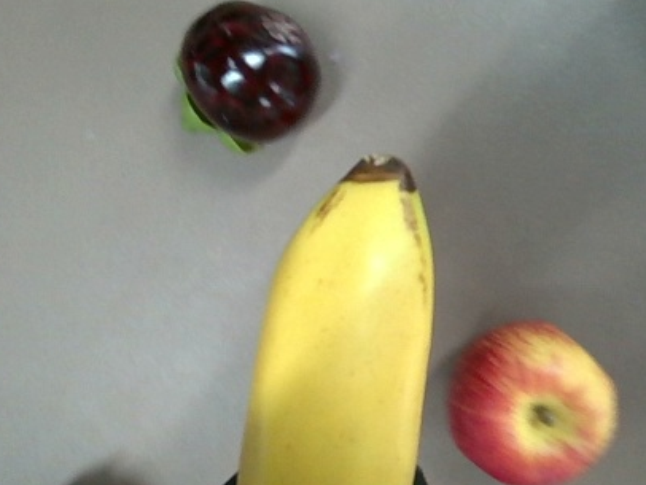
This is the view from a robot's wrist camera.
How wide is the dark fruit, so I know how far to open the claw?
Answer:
Approximately 5.9 cm.
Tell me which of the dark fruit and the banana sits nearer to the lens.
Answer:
The banana.
